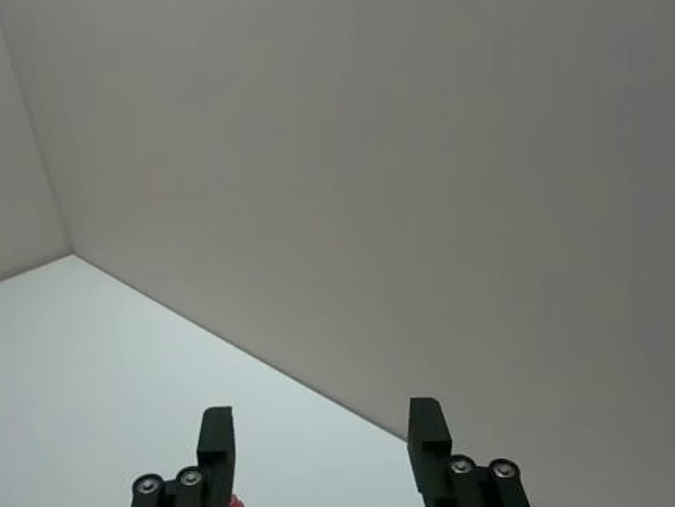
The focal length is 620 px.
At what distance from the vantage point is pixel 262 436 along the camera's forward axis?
0.51 meters

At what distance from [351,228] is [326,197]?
3.0 cm

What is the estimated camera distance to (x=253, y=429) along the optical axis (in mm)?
516

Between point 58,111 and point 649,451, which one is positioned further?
point 58,111

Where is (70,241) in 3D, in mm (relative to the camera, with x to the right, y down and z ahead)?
(-414, -19, 932)

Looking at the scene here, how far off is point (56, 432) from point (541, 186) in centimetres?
45.6

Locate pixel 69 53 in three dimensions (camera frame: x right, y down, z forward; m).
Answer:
(-0.307, -0.228, 0.682)

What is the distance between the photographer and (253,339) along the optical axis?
61.6 centimetres

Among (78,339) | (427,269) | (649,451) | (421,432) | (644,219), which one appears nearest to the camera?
(421,432)

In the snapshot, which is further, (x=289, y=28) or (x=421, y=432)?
(x=289, y=28)

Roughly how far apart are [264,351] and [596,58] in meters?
0.42

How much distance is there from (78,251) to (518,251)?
2.536 ft

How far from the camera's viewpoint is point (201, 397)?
55.4 cm

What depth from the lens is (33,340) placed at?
660 mm

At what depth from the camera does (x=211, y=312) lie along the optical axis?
66.8 centimetres

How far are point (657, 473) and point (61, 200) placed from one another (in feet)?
2.73

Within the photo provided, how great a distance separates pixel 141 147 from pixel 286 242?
23.3 centimetres

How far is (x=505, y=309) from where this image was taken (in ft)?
1.21

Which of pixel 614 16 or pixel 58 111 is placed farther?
pixel 58 111

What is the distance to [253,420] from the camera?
0.53m

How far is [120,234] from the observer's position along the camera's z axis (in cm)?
78.4

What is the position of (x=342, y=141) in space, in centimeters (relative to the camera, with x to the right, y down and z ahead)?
(0.3, -7.6, 41.4)

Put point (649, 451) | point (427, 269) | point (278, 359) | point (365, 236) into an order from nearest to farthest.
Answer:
point (649, 451) → point (427, 269) → point (365, 236) → point (278, 359)
